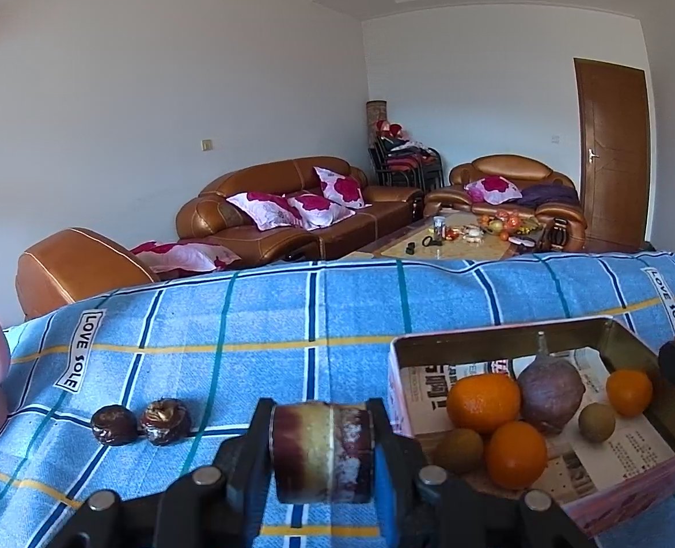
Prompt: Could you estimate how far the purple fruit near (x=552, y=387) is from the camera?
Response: Maybe 0.18m.

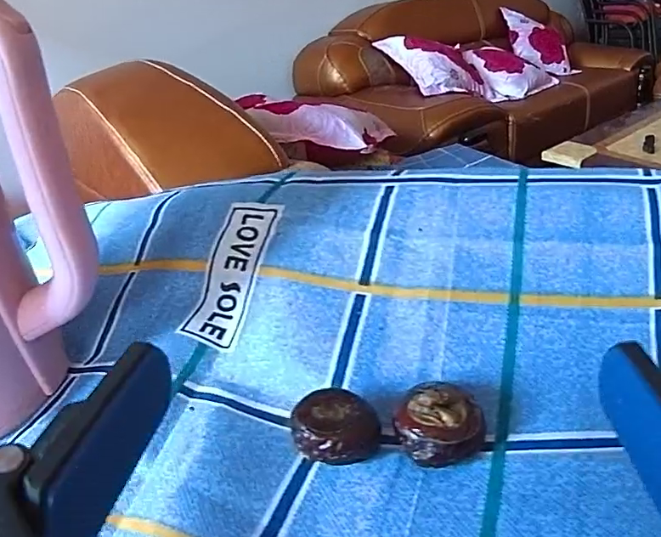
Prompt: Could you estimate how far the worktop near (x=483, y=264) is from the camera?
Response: Maybe 0.26m.

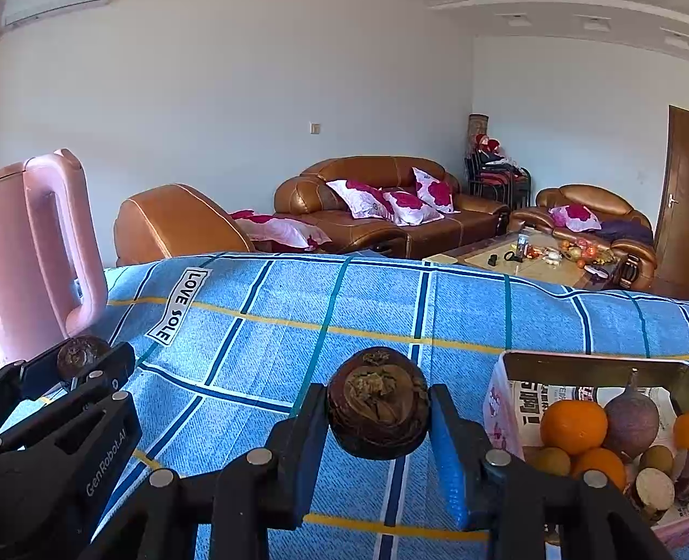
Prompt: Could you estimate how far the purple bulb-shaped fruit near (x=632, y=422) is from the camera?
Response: Maybe 0.14m.

